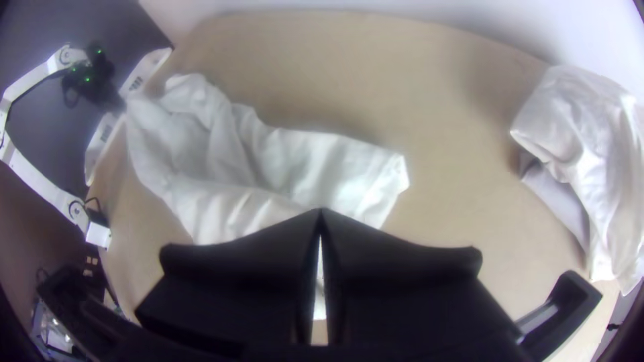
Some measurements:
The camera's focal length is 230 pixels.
Question: How far does the point at (319, 39) sit from the point at (439, 126)?
[A] 26.1 cm [B] 17.8 cm
Answer: A

Question: From the camera, how far is the point at (503, 47)?
[A] 27.0 cm [B] 45.9 cm [C] 77.9 cm
Answer: A

Question: Which one's further back, the point at (483, 161) or the point at (262, 56)?
[A] the point at (262, 56) [B] the point at (483, 161)
Answer: A

Question: In terms of distance to the camera, which is greater: the point at (331, 185) or the point at (439, 126)?
[A] the point at (331, 185) [B] the point at (439, 126)
Answer: B

